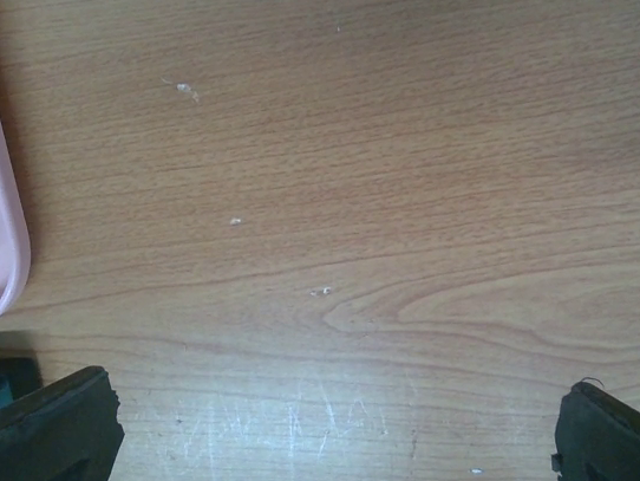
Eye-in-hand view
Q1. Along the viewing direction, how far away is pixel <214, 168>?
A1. 16.0 cm.

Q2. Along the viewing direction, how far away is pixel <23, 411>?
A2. 7.6 cm.

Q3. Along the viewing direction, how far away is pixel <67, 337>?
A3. 18.4 cm.

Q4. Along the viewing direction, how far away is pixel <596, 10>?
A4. 13.2 cm.

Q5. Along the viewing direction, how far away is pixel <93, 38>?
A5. 15.6 cm.

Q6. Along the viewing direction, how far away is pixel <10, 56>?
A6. 16.2 cm.

